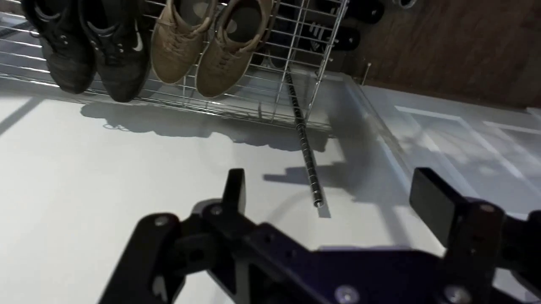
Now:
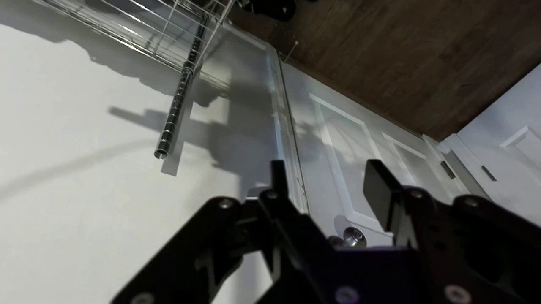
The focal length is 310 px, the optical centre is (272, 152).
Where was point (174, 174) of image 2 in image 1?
[329, 216]
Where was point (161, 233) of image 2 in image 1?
hidden
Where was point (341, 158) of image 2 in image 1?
[454, 160]
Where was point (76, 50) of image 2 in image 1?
[220, 138]
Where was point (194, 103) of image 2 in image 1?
[314, 151]
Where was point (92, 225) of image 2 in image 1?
hidden
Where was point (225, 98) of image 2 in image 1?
[333, 138]
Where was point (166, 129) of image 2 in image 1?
[313, 181]
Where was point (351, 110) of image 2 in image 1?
[442, 108]
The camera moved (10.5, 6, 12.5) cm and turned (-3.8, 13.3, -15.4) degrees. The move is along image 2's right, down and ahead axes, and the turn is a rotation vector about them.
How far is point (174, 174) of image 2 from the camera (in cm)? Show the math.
Same point in image 1: (329, 216)
Lens distortion: small
Without the rotation = (329, 216) rotated by (3.8, -13.3, 15.4) degrees = (241, 197)
Disparity in x = 241 - 174 = 67 px
Pixels from centre = 241 - 272 = -31 px
Depth = (focal length * move right - pixels from centre * move ahead) / disparity = (310 * 10.5 - (-31) * 12.5) / 67 = (3255 - (-387.5)) / 67 = 3642.5 / 67 = 54.4 cm
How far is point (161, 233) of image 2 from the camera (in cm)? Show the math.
Same point in image 1: hidden, so can't triangulate
Depth by eye: about 44.6 cm
